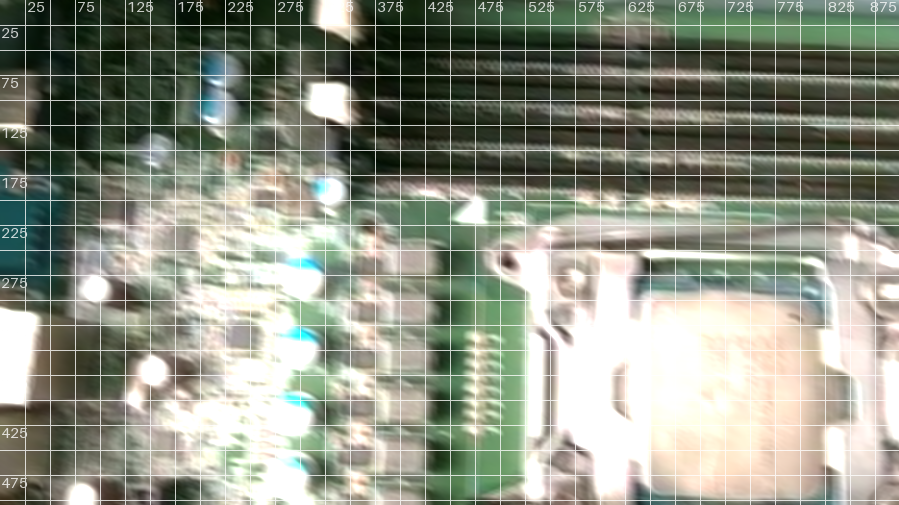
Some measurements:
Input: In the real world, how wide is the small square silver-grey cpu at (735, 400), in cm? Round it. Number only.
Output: 4
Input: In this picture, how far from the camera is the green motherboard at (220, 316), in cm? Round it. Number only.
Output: 17
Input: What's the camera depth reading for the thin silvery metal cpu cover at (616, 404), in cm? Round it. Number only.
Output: 16
